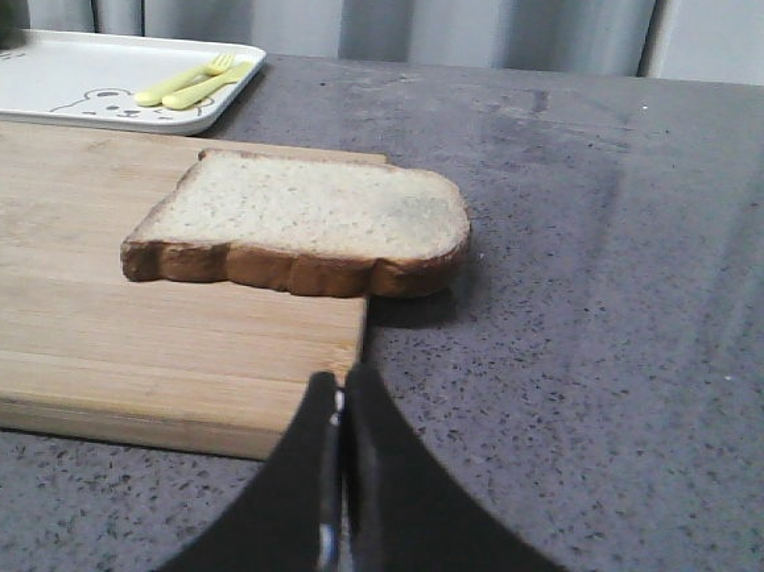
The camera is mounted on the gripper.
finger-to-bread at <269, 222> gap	166 mm.
